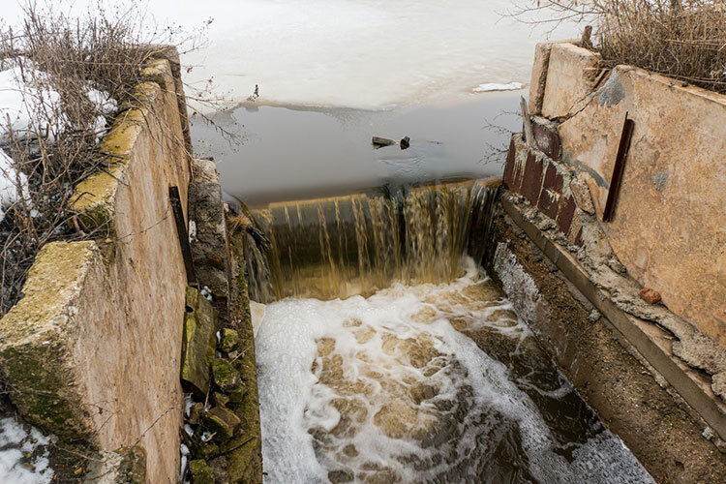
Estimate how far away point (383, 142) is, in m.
7.574
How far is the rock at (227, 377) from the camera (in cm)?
363.4
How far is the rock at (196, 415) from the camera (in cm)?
318.9
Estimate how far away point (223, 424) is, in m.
3.221
